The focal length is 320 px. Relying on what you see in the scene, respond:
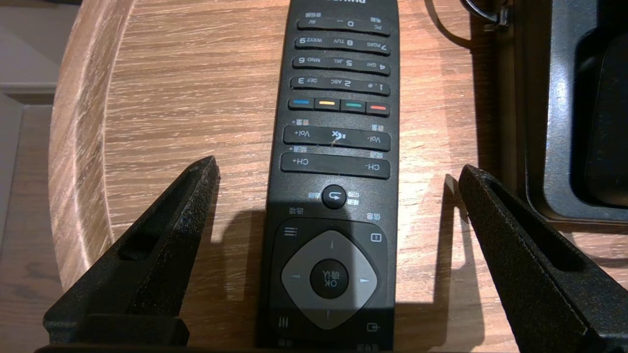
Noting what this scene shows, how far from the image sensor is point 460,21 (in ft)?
0.546

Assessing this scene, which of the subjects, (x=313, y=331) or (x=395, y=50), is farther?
(x=395, y=50)

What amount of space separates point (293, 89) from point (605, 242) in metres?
0.158

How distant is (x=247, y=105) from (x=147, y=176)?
0.057 m

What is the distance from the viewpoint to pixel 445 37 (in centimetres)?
16.4

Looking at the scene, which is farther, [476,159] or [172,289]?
[476,159]

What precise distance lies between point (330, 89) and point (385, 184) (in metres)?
0.045

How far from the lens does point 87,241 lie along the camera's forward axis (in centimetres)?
12.8

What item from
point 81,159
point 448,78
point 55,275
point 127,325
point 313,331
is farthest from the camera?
point 55,275

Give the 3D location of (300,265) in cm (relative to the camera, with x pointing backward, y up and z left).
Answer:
(-11.3, -3.1, 0.4)

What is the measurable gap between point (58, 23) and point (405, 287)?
67.8 centimetres

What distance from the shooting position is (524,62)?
123 millimetres

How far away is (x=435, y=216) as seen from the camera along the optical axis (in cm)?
14.8

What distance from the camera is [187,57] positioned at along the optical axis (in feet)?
0.518

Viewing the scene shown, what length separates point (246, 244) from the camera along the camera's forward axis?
0.144m

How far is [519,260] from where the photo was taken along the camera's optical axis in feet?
0.217

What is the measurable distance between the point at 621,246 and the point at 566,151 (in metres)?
0.072

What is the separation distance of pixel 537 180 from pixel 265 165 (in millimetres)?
112

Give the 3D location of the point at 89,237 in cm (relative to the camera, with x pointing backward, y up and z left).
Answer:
(-12.9, -2.4, 9.1)

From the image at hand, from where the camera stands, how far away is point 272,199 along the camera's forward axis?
0.397ft

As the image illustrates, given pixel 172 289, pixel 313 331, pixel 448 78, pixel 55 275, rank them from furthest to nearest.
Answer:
pixel 55 275
pixel 448 78
pixel 313 331
pixel 172 289

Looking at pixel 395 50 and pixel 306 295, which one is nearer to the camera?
pixel 306 295

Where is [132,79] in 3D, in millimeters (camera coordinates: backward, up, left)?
(-153, 49, 87)
